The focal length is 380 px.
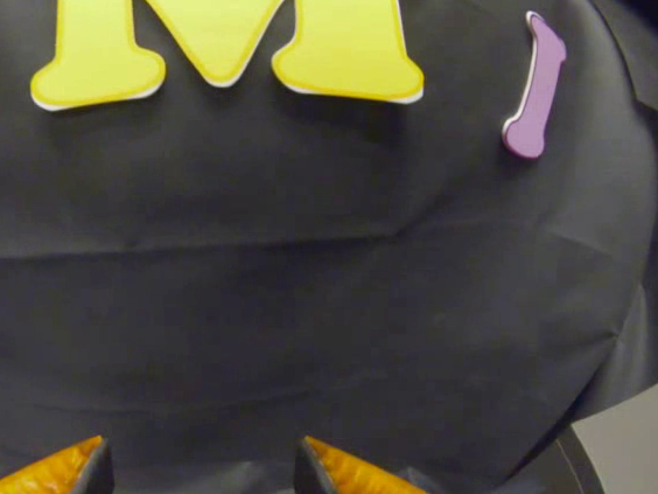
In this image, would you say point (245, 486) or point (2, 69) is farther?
point (245, 486)

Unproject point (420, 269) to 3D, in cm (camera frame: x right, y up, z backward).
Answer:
(13.2, -3.1, -53.7)

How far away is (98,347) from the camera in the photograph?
40.3 cm

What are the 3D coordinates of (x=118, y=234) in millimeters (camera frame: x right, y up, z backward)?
(-206, 21, -341)

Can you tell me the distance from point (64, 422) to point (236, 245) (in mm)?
466

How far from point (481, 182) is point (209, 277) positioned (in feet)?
1.285

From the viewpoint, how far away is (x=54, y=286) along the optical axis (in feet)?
1.113

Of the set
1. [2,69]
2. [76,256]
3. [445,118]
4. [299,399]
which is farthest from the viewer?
[299,399]

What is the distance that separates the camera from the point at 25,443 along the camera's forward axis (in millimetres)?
447

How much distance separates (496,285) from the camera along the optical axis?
2.050ft

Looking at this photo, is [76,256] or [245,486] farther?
[245,486]

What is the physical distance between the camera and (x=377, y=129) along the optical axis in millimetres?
394

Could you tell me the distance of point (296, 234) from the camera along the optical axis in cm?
42.3

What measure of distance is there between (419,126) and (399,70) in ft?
0.275

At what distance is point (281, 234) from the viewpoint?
41.5 cm

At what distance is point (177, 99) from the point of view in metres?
0.301

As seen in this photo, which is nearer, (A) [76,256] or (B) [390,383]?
(A) [76,256]

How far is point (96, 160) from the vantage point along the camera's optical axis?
0.973 ft

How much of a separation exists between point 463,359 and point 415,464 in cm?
39.1

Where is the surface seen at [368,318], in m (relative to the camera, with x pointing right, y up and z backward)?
(0.059, -0.114, -0.544)

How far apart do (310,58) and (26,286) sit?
40.6cm

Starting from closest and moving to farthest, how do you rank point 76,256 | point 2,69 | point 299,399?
1. point 2,69
2. point 76,256
3. point 299,399

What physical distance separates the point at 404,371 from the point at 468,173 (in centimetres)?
39.7
